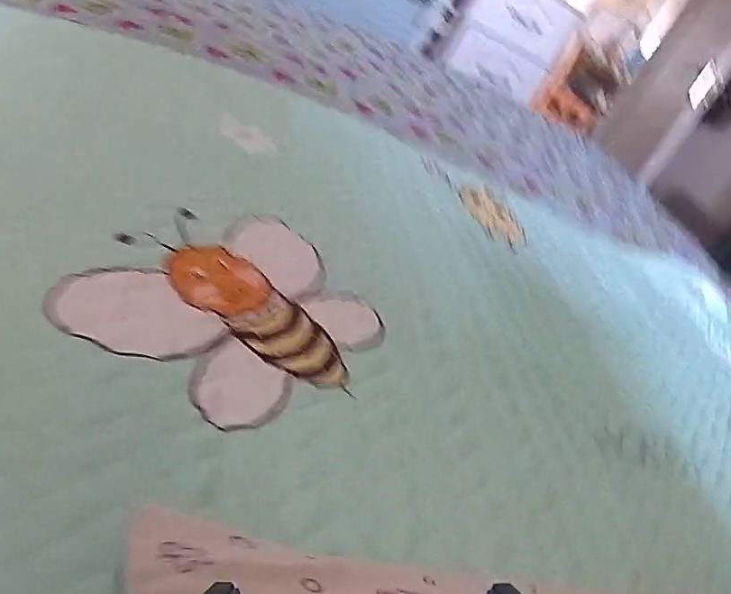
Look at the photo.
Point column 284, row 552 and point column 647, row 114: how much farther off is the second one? 237.9 centimeters
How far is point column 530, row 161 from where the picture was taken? 95.5 centimeters
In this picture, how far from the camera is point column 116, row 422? 21.7 centimeters
